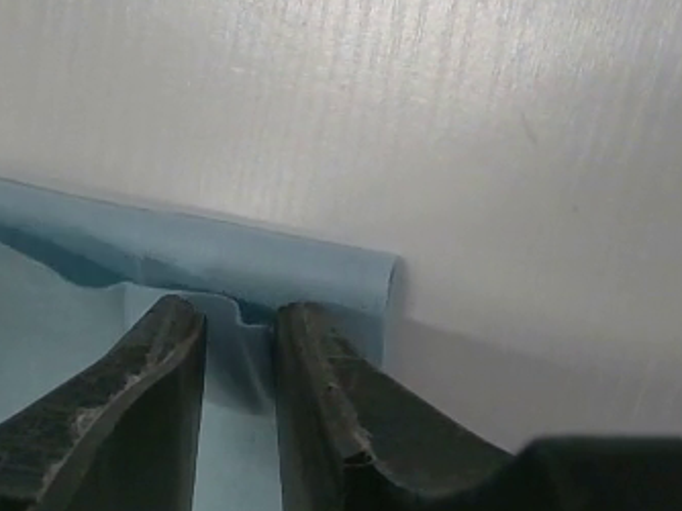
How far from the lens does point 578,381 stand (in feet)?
0.483

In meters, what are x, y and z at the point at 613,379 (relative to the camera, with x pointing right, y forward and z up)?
(0.047, 0.146, -0.021)

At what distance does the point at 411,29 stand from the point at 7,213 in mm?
96

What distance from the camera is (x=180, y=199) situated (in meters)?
0.163

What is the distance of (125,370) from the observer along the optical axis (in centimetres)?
10.2

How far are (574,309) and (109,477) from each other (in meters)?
0.097

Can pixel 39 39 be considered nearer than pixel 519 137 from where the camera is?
No

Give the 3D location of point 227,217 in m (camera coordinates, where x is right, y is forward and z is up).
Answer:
(-0.023, 0.160, 0.008)

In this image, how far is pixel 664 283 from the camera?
14.1 centimetres

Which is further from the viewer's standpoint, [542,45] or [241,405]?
[241,405]

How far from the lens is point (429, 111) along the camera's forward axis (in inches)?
5.77

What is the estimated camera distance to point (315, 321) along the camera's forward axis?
131mm

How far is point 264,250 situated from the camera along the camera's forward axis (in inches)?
6.18

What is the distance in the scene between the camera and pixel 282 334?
13.3 cm

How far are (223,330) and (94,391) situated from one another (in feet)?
0.209

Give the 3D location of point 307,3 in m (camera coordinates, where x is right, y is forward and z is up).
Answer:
(-0.006, 0.149, 0.047)

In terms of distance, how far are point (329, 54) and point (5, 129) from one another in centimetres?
7.7

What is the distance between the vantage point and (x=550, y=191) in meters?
0.143

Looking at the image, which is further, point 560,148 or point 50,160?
point 50,160

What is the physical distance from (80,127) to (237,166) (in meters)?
0.037

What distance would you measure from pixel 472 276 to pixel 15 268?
0.098m
